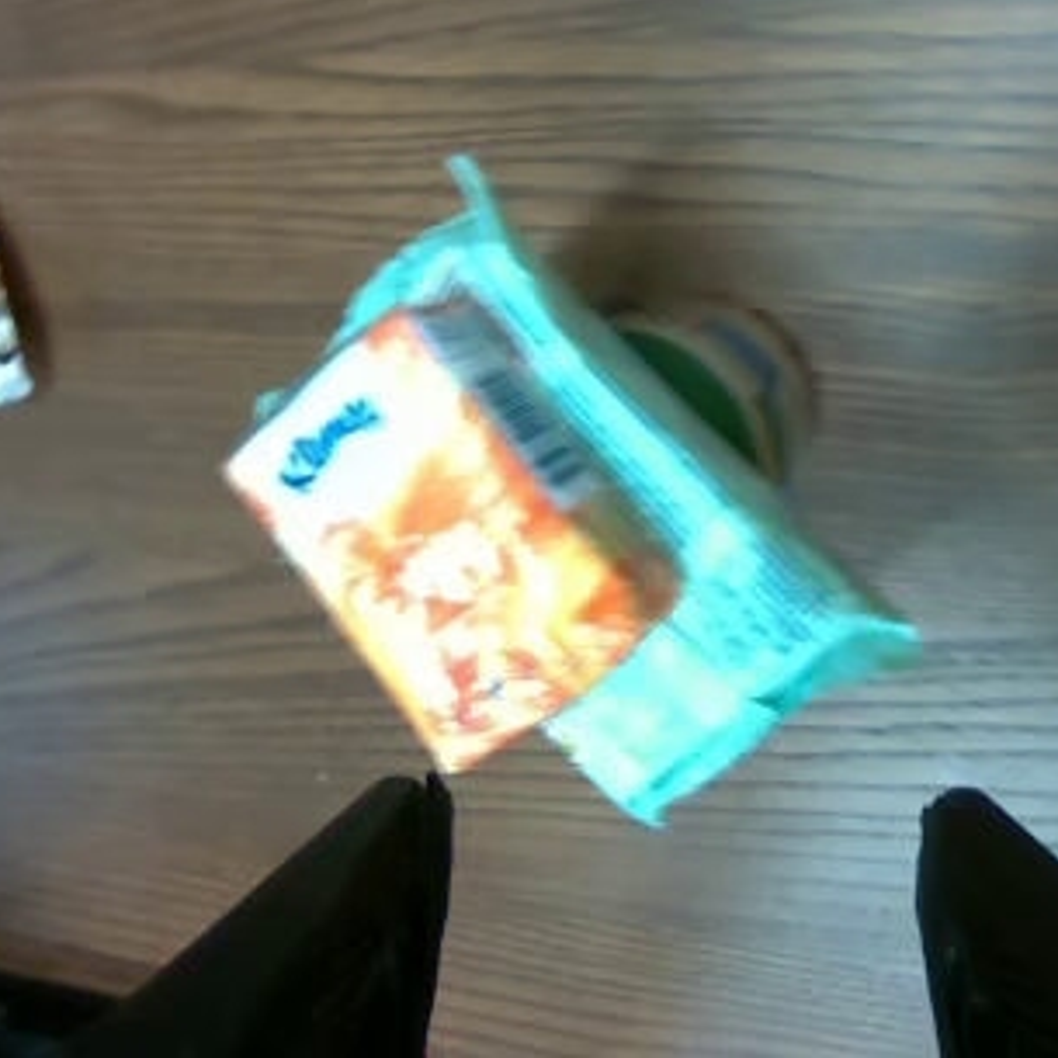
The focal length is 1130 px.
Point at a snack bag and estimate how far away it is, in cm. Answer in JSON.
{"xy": [744, 626], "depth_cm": 21.7}
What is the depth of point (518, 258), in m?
0.22
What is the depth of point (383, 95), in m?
0.33
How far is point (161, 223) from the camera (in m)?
0.36
